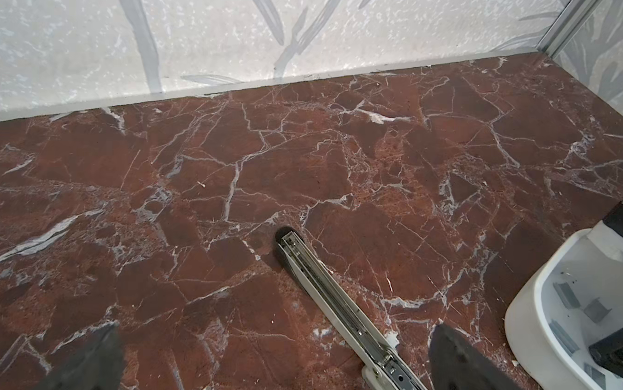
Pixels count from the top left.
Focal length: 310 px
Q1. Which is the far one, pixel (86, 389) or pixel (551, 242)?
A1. pixel (551, 242)

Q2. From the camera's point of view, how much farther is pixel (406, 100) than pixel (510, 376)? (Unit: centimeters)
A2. 19.8 cm

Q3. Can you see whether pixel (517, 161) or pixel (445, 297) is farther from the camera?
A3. pixel (517, 161)

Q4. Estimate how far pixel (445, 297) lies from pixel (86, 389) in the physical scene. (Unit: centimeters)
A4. 34.3 cm

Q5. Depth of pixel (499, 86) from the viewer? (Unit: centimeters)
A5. 58.3 cm

